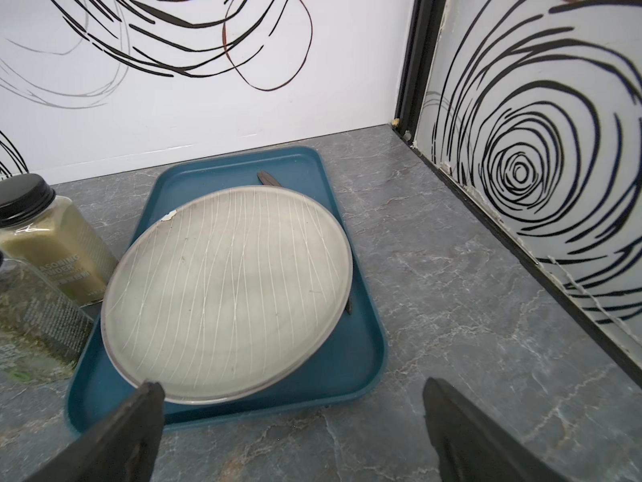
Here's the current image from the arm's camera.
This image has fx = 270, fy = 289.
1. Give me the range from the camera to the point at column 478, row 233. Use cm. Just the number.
27.9
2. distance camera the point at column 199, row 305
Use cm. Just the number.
21.2
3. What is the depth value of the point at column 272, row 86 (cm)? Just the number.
39.9
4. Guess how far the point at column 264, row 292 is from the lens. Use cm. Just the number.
22.1
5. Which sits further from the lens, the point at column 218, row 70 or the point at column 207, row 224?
point at column 218, row 70
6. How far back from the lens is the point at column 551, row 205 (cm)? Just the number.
28.7
